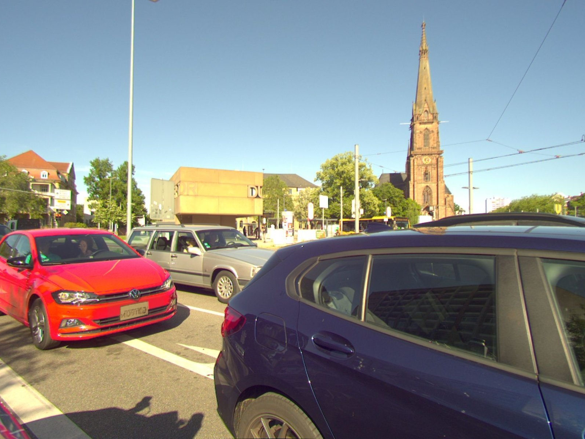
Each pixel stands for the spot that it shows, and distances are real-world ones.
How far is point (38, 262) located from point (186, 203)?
33479 millimetres

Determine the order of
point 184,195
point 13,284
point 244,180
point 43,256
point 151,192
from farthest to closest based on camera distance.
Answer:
point 244,180 → point 184,195 → point 151,192 → point 43,256 → point 13,284

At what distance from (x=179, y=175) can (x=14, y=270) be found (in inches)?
1323

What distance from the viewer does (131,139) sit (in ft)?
52.7

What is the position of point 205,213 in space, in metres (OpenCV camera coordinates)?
(-9.21, -0.68, 38.04)

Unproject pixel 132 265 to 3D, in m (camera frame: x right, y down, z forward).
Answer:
(-2.25, 0.62, 5.03)

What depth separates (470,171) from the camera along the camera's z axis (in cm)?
3068

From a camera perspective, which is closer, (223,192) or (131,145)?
(131,145)

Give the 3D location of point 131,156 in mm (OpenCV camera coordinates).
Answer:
(-7243, -2789, 16088)

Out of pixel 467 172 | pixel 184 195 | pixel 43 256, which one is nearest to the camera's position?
pixel 43 256

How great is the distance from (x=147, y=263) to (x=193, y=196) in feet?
110

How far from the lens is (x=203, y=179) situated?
125 feet

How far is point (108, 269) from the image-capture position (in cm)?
470

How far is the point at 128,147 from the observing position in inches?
630

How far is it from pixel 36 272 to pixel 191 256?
3.08 metres

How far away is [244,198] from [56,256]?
34.3 m

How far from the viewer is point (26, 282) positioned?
445cm

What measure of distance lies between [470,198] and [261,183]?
20828mm

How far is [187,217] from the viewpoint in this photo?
134 feet

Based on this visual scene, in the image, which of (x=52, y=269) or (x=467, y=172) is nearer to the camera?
(x=52, y=269)

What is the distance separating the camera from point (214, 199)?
38527mm

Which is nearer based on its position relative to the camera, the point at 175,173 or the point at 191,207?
the point at 191,207

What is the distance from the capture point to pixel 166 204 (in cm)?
1494
